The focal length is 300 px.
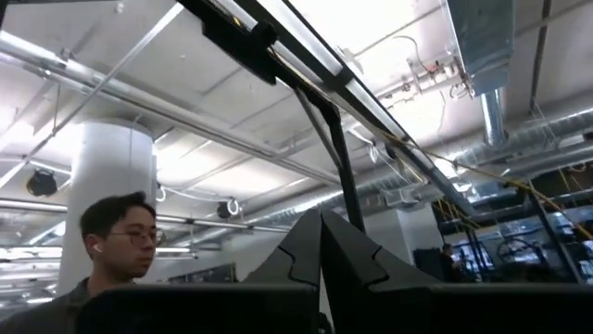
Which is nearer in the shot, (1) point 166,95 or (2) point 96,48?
(2) point 96,48

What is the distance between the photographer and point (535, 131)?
3.701 m

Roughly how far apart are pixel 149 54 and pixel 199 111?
732 millimetres

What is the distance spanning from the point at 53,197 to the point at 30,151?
0.726 metres

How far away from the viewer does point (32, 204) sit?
9.717ft

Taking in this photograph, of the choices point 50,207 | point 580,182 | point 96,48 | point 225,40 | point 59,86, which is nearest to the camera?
point 225,40

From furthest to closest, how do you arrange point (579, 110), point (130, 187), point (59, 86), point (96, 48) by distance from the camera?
point (579, 110) > point (130, 187) > point (59, 86) > point (96, 48)

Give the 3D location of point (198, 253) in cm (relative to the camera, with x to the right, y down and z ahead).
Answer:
(-167.7, 148.4, 523.5)

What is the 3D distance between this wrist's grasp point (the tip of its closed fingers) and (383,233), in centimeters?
534.3

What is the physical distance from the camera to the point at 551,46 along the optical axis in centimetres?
280.3

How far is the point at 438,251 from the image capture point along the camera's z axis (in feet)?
15.497

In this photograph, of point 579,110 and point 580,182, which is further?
point 580,182

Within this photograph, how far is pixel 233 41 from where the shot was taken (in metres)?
0.635

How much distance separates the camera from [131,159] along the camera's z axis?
263.1cm

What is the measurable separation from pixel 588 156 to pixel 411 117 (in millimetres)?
2557

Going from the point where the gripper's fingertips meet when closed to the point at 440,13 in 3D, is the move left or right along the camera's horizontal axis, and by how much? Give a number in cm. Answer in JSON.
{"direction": "right", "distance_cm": 109.0}

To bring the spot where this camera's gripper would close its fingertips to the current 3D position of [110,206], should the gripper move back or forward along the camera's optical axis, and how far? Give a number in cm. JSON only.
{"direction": "forward", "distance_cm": 75.7}

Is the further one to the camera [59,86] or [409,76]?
[409,76]

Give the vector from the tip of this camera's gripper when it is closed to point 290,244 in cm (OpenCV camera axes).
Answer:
(-1.2, 0.1, -3.3)

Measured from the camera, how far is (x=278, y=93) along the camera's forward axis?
8.845ft

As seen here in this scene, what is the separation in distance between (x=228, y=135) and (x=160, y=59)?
1.071m

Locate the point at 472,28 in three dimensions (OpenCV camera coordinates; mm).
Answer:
(1302, -1029, 2177)

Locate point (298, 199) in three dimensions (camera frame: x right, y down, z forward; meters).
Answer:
(0.067, 0.487, 4.859)

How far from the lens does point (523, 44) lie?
8.964 ft

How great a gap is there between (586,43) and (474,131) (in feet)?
4.398

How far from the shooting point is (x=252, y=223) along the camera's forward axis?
16.359ft

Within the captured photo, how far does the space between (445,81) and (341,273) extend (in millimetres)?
3234
